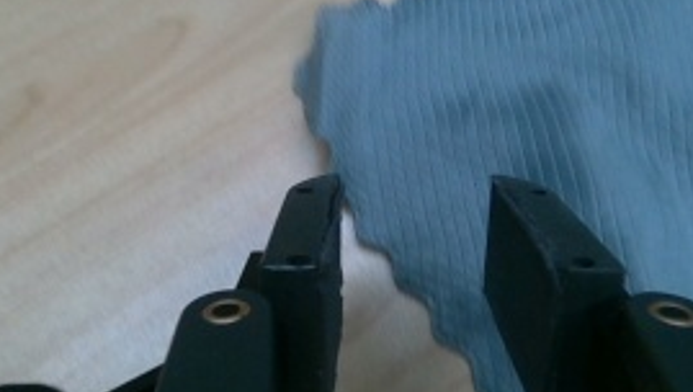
Need the closer of pixel (256, 341) and pixel (379, 70) to the camera.
Pixel (256, 341), it seems.
Between pixel (297, 130) and the cloth @ (637, 73), how far is it (m)?
I'd say 0.086 m.
How far into the scene is the cloth @ (637, 73), counting from the camera (m)?
0.137 m from the camera.
Please give distance of pixel (462, 323) from pixel (179, 109). [m]
Straight line: 0.087 m.
